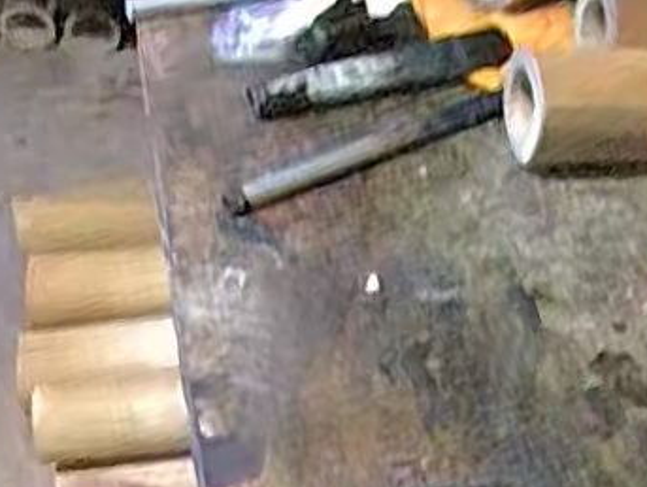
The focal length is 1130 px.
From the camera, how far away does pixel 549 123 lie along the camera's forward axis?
1.862ft

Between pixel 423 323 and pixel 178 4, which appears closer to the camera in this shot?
pixel 423 323

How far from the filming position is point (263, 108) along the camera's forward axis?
61.5cm

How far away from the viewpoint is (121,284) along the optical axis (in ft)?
3.52

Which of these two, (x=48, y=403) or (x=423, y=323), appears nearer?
(x=423, y=323)

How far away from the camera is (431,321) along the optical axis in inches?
20.15

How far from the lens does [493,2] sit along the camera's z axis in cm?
68.2

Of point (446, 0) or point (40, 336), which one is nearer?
point (446, 0)

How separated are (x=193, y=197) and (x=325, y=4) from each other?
16.9 centimetres

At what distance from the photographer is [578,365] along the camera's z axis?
49.0 cm

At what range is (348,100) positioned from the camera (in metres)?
0.62

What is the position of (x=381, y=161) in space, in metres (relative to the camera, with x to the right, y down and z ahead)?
(0.030, -0.042, 0.583)

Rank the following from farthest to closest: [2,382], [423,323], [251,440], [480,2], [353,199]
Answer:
[2,382]
[480,2]
[353,199]
[423,323]
[251,440]

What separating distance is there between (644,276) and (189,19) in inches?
12.23

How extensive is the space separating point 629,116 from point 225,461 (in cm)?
27.1

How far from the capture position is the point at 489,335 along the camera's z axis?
50.7 cm

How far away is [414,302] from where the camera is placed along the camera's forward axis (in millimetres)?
519

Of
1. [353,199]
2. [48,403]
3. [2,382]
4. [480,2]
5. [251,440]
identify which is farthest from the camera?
[2,382]

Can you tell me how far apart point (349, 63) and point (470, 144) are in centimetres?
8.5

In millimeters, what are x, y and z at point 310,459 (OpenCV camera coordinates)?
(-5, 86, 455)

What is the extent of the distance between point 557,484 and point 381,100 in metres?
0.25

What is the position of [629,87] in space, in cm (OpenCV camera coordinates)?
(15.5, -7.9, 56.6)

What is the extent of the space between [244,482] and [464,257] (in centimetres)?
16.1
